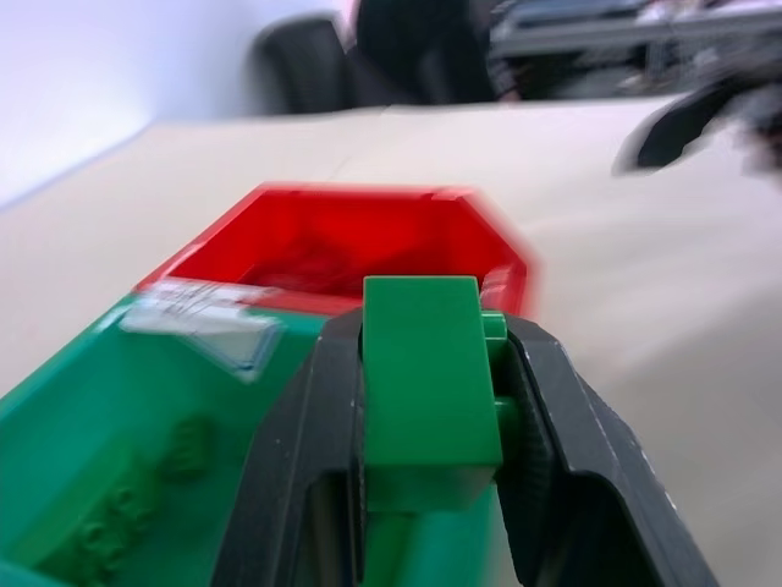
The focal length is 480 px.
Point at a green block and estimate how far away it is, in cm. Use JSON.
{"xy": [433, 453], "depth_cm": 6.7}
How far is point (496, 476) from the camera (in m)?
0.073
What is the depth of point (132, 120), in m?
0.721
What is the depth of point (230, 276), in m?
0.277
